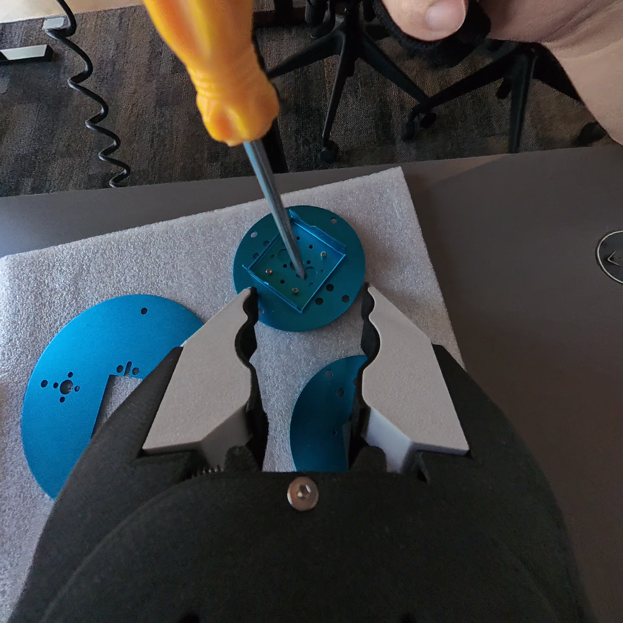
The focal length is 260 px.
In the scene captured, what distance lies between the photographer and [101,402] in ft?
0.490

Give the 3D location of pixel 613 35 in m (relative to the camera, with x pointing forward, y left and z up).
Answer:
(0.110, -0.127, 0.116)

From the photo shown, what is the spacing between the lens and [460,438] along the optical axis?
0.063 m

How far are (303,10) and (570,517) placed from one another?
1.780 m

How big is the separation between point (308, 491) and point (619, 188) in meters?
0.239

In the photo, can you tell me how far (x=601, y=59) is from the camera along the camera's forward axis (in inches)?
4.73

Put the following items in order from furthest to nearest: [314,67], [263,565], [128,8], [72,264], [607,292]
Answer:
[128,8]
[314,67]
[72,264]
[607,292]
[263,565]

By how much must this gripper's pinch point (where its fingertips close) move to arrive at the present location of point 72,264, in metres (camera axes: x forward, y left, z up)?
(0.022, 0.159, 0.017)

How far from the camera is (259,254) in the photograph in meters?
0.152

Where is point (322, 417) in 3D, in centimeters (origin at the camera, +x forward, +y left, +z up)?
(13.8, -0.6, -5.6)

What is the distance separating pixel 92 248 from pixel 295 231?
5.49 inches

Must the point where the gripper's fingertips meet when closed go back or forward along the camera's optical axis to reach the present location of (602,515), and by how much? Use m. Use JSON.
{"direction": "back", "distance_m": 0.032}

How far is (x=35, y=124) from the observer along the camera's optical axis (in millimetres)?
1169

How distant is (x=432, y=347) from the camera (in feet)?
0.296

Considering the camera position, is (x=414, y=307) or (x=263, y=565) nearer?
(x=263, y=565)

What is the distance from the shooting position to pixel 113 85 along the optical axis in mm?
1194

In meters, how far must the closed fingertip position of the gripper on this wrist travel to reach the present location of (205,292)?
0.066

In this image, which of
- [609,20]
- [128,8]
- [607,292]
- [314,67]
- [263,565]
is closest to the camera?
[263,565]

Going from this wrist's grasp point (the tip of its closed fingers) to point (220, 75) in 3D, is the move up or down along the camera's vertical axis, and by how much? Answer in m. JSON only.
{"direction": "up", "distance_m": 0.028}

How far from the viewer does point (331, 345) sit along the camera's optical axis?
0.149 m

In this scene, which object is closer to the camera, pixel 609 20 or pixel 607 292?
pixel 609 20

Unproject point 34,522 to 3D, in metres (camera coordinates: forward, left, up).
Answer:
(0.140, 0.148, -0.113)

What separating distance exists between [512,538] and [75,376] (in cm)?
20.7

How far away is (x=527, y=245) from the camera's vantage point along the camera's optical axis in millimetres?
154

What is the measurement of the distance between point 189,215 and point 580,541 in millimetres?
275

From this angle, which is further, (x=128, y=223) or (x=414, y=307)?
(x=128, y=223)

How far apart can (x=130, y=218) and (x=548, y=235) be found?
26.8 centimetres
